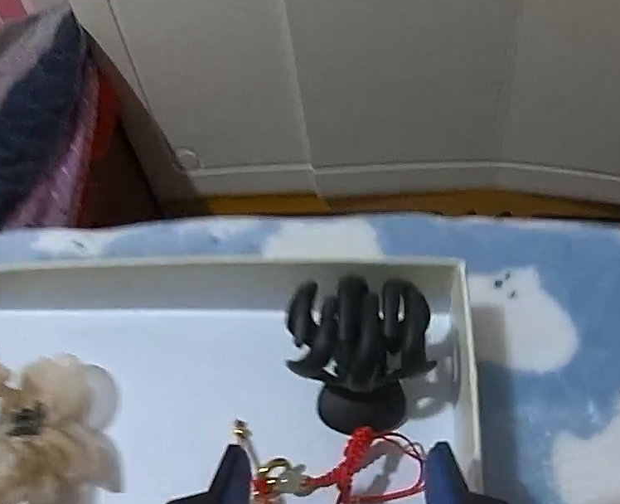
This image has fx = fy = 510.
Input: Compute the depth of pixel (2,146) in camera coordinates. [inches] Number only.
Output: 28.0
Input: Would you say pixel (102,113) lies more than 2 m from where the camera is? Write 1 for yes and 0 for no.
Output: 0
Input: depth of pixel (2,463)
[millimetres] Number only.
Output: 150
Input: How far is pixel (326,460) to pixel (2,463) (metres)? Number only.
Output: 0.120
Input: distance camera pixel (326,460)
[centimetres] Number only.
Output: 16.6
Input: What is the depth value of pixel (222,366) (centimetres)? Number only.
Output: 19.2
